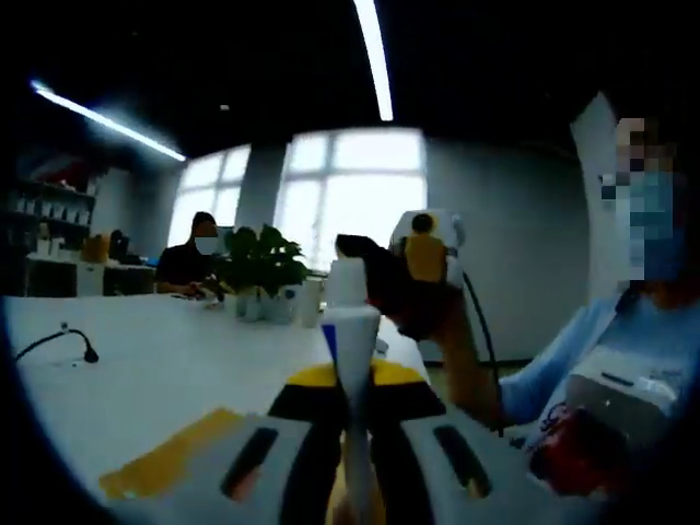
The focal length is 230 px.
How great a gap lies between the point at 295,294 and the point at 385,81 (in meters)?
2.13

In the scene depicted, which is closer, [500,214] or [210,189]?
[500,214]

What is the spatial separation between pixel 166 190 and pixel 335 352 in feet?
16.54

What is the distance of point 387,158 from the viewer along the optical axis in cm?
250.8

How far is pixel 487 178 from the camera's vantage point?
7.196 ft

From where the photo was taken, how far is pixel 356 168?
2.58 metres

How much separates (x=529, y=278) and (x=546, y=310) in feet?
1.53

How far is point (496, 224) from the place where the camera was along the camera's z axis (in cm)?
214.4

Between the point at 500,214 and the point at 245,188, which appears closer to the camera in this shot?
the point at 500,214

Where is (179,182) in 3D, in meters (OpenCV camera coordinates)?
(-3.287, -1.453, 3.128)

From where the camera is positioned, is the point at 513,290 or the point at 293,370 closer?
the point at 293,370

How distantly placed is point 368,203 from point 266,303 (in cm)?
196.4

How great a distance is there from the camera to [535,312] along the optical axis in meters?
1.96

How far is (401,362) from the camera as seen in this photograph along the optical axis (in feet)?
1.69

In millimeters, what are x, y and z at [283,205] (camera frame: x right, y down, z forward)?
(-914, -693, 2717)

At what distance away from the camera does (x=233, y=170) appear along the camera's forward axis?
9.436 feet

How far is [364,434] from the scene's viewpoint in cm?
8.8

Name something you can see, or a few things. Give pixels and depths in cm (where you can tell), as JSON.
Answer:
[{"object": "white table", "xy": [142, 383]}, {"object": "toothpaste tube", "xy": [350, 339], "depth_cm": 8.6}, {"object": "black cable", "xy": [91, 356]}, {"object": "potted plant", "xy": [257, 268], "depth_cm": 80.6}, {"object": "small yellow board", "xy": [164, 465]}]
